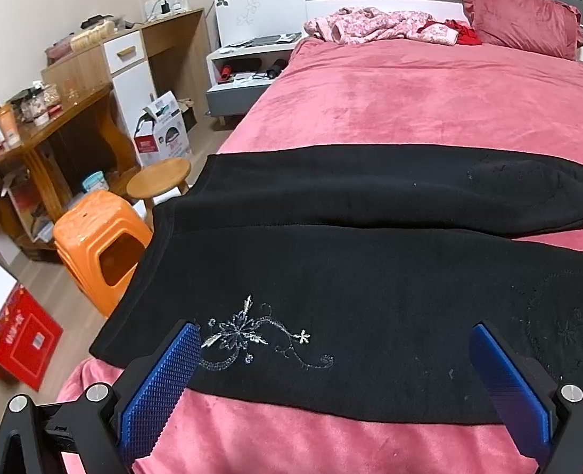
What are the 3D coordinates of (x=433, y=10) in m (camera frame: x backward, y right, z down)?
(-1.317, 0.707, -1.213)

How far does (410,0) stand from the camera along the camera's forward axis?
1.32m

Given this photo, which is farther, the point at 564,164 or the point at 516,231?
the point at 564,164

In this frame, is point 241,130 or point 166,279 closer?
point 166,279

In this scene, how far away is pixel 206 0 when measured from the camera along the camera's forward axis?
162.4cm

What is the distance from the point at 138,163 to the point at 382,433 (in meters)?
1.49

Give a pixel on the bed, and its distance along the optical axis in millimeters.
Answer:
(442,111), 574 millimeters

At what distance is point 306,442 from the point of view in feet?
0.69

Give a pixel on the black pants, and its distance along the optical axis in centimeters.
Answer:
[388, 293], 28.7 centimeters

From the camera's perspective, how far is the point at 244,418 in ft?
0.76

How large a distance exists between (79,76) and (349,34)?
121.2 centimetres

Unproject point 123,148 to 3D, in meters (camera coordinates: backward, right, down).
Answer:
(-1.270, -0.749, -0.375)

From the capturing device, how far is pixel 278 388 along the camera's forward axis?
0.791ft

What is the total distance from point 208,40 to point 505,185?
2.06 m

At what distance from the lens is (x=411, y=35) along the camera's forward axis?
4.049ft

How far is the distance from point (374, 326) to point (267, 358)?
0.309 feet

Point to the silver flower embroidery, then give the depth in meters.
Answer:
[250,334], 0.278 meters

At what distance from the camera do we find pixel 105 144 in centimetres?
124.4

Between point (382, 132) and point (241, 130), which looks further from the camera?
point (241, 130)

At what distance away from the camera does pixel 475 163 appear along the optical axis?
1.336 feet
